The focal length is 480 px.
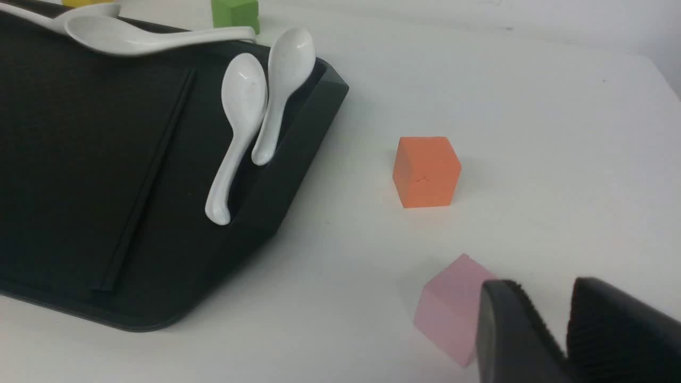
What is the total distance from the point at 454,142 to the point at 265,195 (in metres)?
0.183

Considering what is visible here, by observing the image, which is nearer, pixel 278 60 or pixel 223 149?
pixel 223 149

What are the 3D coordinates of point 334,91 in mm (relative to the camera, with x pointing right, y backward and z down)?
(-12, -380, -86)

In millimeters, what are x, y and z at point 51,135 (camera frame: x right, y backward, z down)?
(-217, -352, -47)

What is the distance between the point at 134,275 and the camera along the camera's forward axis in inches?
10.73

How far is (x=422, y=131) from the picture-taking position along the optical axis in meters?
0.409

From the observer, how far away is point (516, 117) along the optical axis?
0.438 m

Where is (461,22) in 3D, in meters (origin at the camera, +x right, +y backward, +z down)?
(0.134, -0.587, -0.216)

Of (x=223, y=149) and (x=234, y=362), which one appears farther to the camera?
(x=223, y=149)

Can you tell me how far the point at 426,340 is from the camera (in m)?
0.262

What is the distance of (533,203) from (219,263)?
8.92 inches

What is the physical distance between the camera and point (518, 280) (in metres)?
0.300

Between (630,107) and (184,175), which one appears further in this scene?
(630,107)

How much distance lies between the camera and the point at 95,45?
1.379 ft

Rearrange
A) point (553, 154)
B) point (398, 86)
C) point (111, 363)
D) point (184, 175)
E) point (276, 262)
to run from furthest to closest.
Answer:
point (398, 86), point (553, 154), point (184, 175), point (276, 262), point (111, 363)

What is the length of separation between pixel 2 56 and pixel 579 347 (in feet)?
1.658

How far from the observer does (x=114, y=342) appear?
0.245 m

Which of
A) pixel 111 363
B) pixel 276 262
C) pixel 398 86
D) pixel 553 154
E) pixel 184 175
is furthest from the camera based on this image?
pixel 398 86

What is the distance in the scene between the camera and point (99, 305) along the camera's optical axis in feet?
0.843

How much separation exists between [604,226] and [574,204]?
0.026 metres

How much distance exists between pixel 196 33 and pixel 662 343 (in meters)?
0.455

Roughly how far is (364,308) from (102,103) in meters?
0.273

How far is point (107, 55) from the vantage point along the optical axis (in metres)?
0.442
